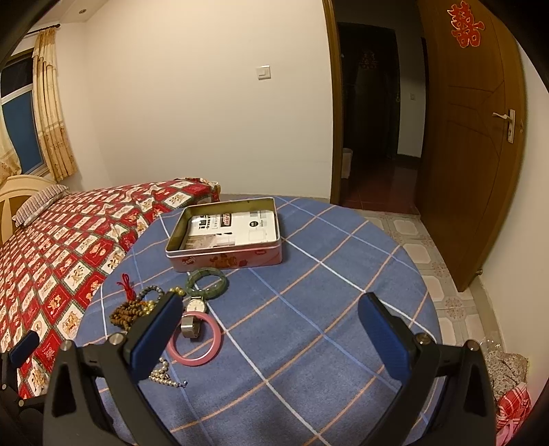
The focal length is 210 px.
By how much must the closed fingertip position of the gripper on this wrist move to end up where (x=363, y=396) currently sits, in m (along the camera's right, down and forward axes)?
(0.102, 0.139, 0.030)

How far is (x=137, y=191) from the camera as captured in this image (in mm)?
728

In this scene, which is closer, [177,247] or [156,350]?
[156,350]

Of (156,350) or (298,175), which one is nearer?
(156,350)

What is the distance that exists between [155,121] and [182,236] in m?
1.623

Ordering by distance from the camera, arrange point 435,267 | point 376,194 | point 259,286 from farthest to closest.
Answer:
1. point 376,194
2. point 435,267
3. point 259,286

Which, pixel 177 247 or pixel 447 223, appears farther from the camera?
pixel 447 223

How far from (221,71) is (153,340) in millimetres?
1621

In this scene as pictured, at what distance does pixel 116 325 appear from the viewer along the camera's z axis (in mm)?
248

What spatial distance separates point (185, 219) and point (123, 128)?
192.8 centimetres

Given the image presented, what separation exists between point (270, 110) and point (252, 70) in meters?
0.331

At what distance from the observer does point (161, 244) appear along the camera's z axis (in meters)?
0.416

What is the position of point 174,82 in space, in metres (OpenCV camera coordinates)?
(-0.738, -1.193, 1.216)

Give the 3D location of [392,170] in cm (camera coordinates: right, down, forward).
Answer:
(166.9, -85.8, 237.7)

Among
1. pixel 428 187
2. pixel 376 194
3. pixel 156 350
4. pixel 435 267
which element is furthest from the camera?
pixel 376 194

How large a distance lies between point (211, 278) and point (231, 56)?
1492mm

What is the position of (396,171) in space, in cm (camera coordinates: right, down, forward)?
(173.0, -85.2, 236.2)

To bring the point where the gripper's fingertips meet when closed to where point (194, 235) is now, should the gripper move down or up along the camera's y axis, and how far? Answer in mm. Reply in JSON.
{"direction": "up", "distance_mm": 34}

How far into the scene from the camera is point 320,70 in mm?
1010

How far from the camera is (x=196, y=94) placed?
1261 millimetres

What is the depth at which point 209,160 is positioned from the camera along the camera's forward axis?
5.164 ft

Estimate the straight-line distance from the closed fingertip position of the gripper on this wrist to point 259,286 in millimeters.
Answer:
192

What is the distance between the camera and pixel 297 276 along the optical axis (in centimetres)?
32.5

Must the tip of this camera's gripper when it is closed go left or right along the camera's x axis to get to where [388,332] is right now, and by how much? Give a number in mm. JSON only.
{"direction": "right", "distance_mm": 49}

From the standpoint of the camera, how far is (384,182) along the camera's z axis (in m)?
2.043

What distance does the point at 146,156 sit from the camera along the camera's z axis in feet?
5.449

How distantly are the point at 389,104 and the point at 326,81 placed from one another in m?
1.876
